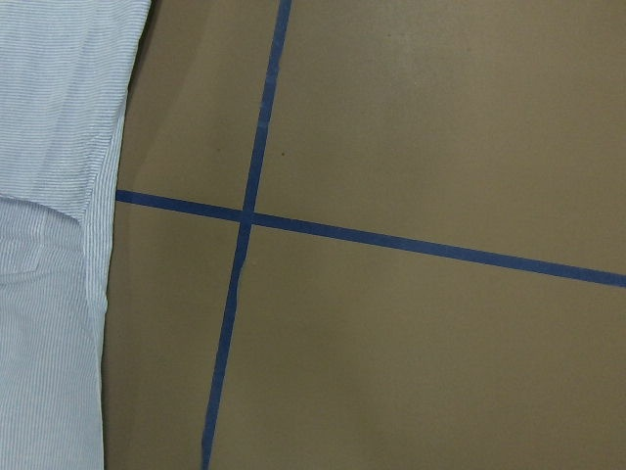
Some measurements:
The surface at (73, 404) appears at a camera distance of 38 centimeters.
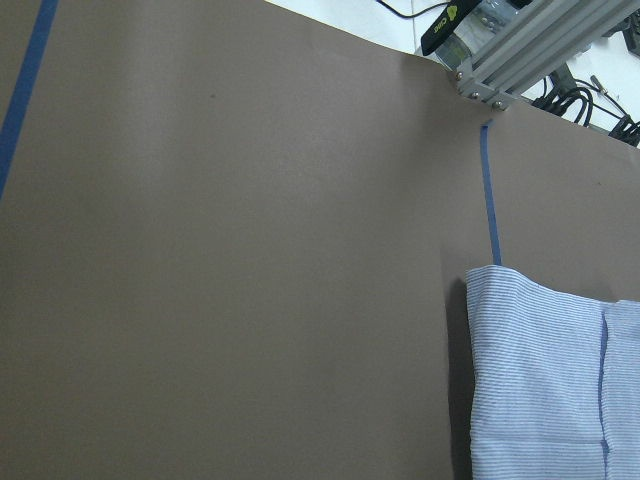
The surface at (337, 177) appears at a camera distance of 39 centimeters.
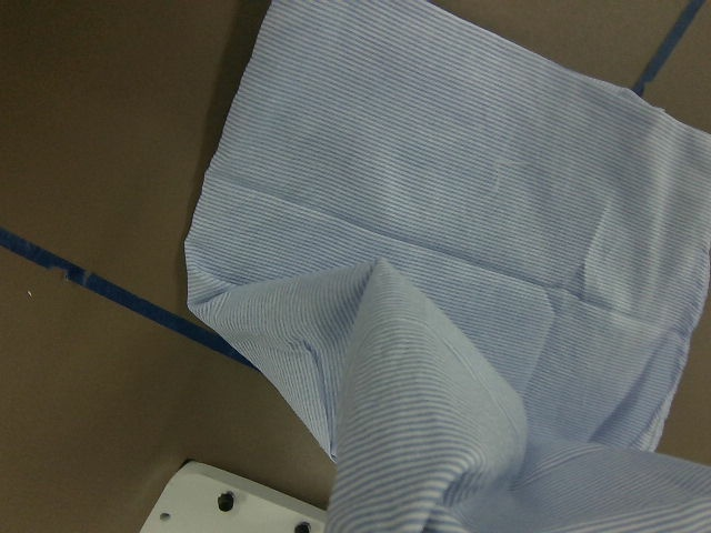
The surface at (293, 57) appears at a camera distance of 28 centimeters.
